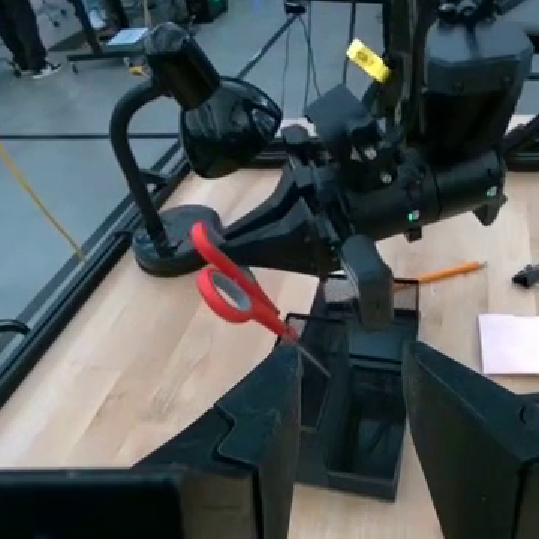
(1) Would a sideways shift to the camera's left take the gripper toward or away from the scissors at (232, 294)?
Solution: toward
(2) Sweeping your eyes across from the left edge, would the black organizer at (352, 403) be seen before or after the midpoint?
Solution: after
